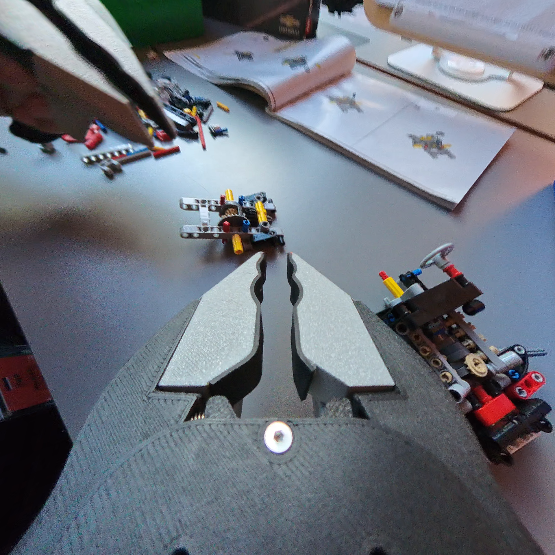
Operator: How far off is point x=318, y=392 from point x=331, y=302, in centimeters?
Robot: The distance is about 3.6 centimeters.
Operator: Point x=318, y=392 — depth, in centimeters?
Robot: Roughly 7.2 centimeters from the viewpoint.
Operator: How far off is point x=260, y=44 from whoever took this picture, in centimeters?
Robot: It's 44.2 centimeters away.
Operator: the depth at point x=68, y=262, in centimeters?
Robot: The camera is 19.6 centimeters from point x=68, y=262.
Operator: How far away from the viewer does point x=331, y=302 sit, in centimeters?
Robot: About 9.5 centimeters from the camera.
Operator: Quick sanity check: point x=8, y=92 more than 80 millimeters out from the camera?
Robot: Yes
